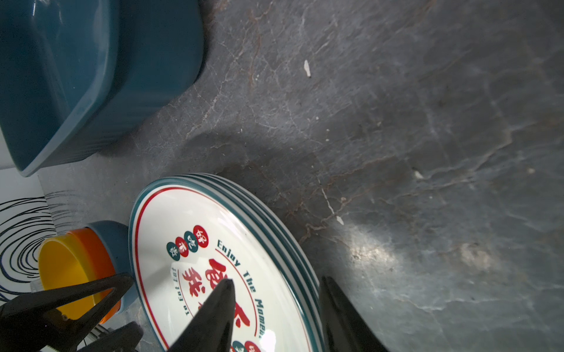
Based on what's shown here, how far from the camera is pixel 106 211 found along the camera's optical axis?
0.32 meters

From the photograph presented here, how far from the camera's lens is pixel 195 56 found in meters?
0.14

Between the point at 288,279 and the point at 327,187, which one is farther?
the point at 327,187

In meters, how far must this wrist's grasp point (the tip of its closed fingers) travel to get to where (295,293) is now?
0.01

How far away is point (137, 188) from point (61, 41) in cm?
22.7

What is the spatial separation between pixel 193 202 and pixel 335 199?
0.10 metres

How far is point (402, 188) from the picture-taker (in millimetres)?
104

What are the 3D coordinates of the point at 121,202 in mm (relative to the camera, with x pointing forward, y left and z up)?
(288, 226, -37)

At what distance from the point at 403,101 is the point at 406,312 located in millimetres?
111

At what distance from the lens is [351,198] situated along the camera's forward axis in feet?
0.39

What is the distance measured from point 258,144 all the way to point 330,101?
5.7 cm

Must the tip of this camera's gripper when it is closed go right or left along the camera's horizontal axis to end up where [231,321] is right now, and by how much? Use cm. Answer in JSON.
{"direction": "left", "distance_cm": 1.9}

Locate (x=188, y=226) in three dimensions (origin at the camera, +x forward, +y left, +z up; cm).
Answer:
(16.5, 7.3, -4.0)

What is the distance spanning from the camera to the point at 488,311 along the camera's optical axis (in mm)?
95

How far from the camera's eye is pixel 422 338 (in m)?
0.11

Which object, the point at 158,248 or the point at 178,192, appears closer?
the point at 178,192

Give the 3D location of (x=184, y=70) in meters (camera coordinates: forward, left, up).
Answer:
(0.139, 0.064, 0.069)

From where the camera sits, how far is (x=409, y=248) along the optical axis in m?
0.11

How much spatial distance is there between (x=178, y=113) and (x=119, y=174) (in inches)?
6.42

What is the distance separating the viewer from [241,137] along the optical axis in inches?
6.00

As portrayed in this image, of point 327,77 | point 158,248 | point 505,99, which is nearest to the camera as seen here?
point 505,99

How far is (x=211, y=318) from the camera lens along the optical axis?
6.8 cm

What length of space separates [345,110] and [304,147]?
3.2 cm

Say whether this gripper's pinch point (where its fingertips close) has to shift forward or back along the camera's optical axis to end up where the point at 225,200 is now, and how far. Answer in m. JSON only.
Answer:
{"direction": "forward", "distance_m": 0.022}

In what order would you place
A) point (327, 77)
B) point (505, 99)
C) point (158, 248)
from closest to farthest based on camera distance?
point (505, 99) → point (327, 77) → point (158, 248)

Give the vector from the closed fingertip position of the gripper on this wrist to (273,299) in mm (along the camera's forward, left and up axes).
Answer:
(35, 0, -27)
